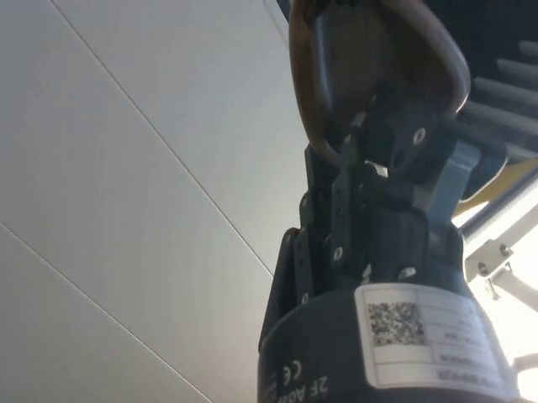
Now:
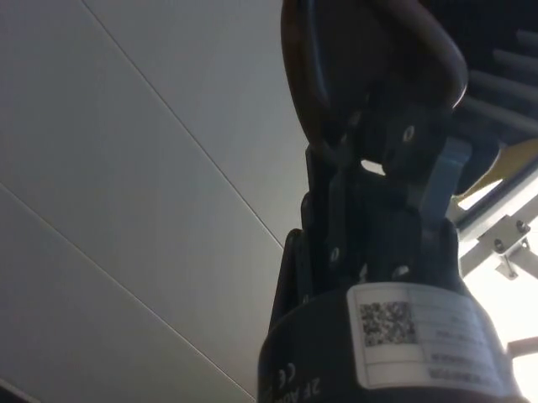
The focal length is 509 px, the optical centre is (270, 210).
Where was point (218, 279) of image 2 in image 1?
[204, 301]
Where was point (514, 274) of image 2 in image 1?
[498, 297]
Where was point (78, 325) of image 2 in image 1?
[60, 349]
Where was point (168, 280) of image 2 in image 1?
[153, 303]
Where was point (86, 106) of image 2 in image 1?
[73, 127]
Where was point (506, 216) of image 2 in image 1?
[490, 240]
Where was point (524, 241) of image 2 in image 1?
[508, 264]
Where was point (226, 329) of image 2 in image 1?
[211, 353]
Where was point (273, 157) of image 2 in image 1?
[261, 179]
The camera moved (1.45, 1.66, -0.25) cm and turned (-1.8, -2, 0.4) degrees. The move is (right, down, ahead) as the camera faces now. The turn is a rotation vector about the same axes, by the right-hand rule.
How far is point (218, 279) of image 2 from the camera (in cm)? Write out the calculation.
In image 1: (204, 301)
Lens distortion: small
Corrected for the turn = (204, 301) rotated by (1.8, 2, -0.4) degrees = (223, 285)
Parallax in y = 285 − 279 = 6 px, too small to triangulate
Estimated depth ≈ 142.2 cm
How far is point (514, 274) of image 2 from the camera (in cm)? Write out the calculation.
In image 1: (498, 297)
Lens distortion: small
Corrected for the turn = (498, 297) rotated by (1.8, 2, -0.4) degrees = (519, 280)
Parallax in y = 280 − 274 = 6 px, too small to triangulate
Estimated depth ≈ 150.7 cm
